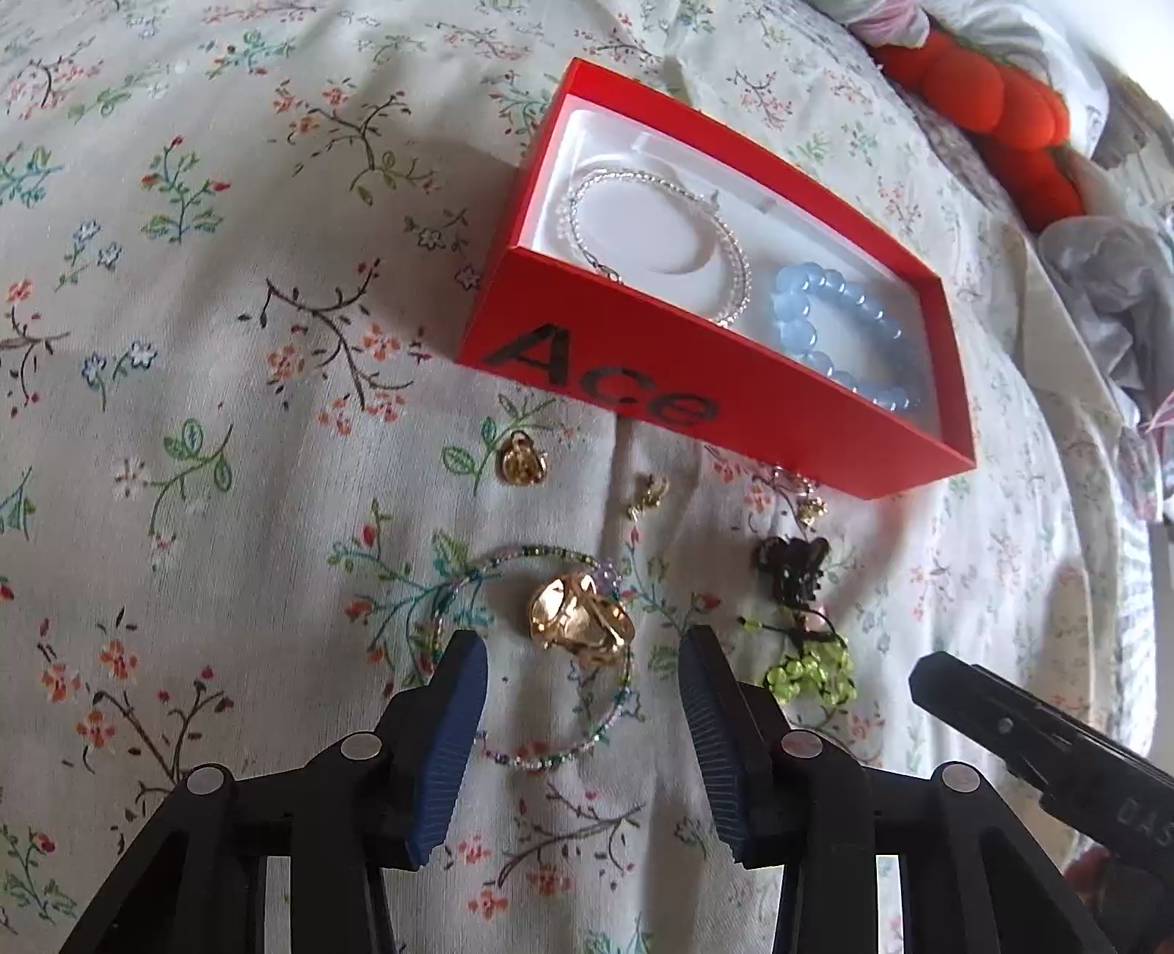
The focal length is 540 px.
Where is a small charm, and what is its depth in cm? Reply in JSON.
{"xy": [654, 488], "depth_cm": 17.3}
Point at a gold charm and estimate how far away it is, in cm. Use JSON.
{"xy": [519, 461], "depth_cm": 15.5}
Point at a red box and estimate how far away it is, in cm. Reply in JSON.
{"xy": [548, 323], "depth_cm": 12.9}
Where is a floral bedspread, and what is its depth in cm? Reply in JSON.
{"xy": [250, 203], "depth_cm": 12.6}
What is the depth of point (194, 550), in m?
0.107
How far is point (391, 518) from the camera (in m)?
0.134
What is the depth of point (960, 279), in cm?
38.8
